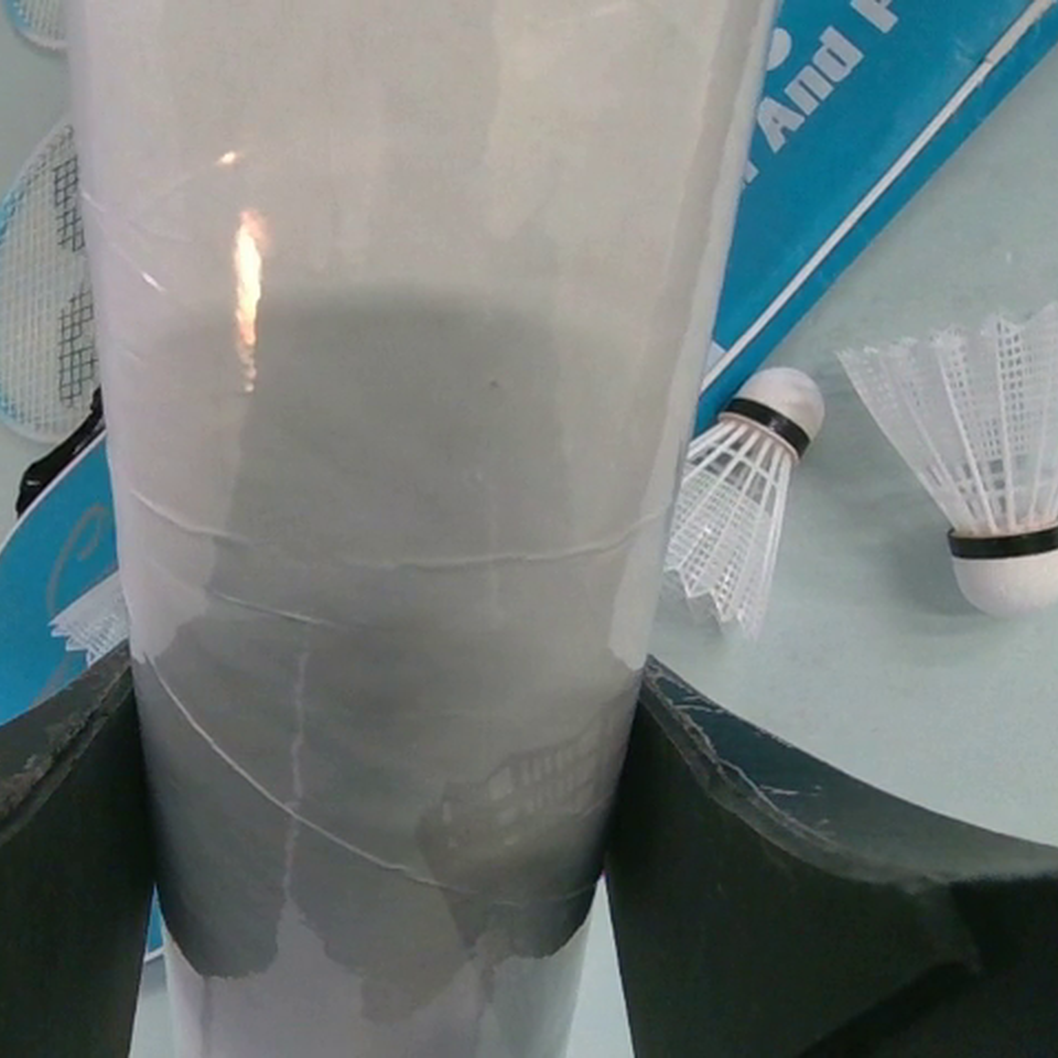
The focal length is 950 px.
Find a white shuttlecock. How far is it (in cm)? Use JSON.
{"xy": [979, 397], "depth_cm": 26.4}
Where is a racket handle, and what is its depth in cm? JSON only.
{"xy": [65, 452], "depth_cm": 49.6}
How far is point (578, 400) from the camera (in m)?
0.08
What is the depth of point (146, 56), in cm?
7.0
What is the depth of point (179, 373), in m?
0.08
